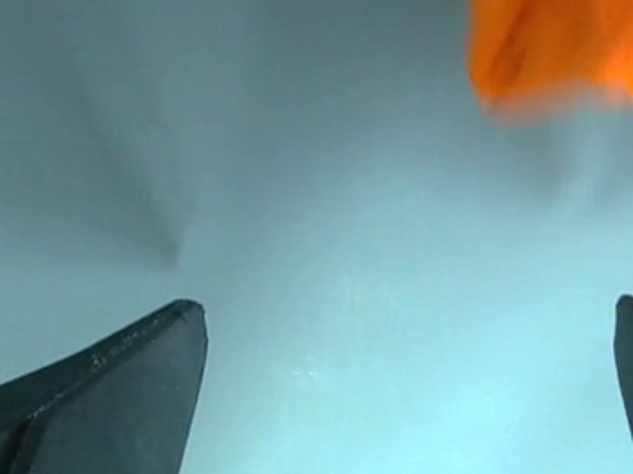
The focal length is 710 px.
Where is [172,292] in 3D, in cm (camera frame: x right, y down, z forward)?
(-3.3, 1.3, 17.2)

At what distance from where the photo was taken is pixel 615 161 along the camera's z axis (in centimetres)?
15.4

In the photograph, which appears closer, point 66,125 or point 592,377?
point 66,125

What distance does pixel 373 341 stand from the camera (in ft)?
0.622

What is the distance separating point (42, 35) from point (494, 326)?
0.421 feet

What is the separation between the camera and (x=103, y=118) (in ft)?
0.460

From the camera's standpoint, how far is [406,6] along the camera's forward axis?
12.8cm

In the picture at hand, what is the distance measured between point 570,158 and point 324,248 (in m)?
0.060

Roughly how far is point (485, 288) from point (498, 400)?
0.051 meters

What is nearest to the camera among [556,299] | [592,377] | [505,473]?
[556,299]

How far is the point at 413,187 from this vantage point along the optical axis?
0.156 metres

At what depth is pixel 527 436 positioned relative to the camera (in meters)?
0.227

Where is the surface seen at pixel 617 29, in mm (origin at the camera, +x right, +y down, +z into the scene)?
(55, -38, 124)

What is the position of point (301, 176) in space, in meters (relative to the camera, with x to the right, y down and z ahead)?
(-0.003, -0.013, 0.152)

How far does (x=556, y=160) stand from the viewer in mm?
153

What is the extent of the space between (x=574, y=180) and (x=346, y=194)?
0.173 ft

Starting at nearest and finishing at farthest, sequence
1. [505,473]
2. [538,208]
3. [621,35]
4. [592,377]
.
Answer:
1. [621,35]
2. [538,208]
3. [592,377]
4. [505,473]

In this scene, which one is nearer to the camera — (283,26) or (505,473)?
(283,26)

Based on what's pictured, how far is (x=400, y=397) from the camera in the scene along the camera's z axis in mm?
207

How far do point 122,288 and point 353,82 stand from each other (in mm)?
74

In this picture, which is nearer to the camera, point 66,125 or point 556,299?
point 66,125

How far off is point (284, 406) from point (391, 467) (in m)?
0.051

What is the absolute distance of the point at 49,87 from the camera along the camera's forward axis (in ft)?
0.443
